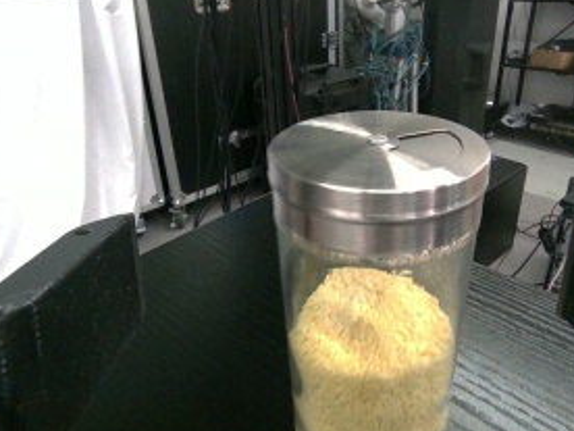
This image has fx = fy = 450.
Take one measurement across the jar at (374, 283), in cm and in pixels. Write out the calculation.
Physical span ~ 4.3 cm
Edge pixels: (281, 283), (466, 283)
Span in the image = 466 - 281 = 185 px
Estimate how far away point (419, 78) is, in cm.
220.4
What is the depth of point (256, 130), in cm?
210.3
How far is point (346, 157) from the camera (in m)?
0.10
